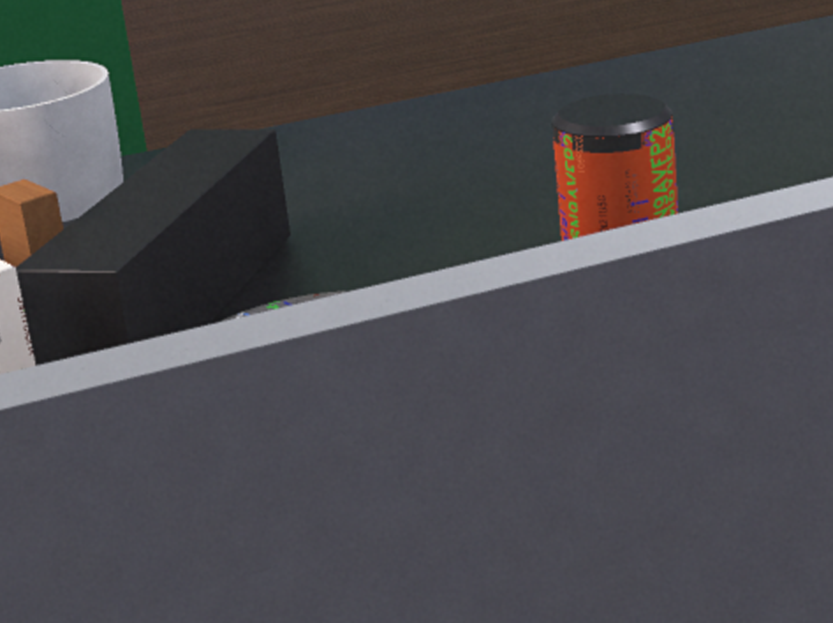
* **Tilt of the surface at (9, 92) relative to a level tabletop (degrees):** 89°
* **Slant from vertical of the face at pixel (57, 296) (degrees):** 0°
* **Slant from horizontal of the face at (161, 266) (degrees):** 90°
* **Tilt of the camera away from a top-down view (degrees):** 66°
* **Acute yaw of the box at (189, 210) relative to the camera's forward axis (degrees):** 19°
